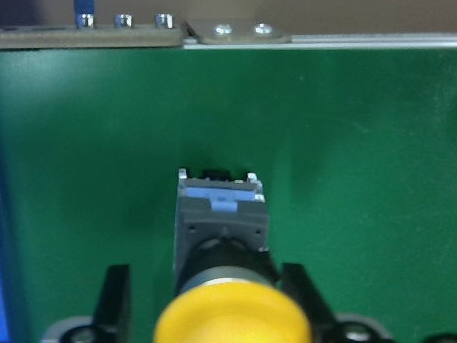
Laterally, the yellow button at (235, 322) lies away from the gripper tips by 0.006 m to the right.
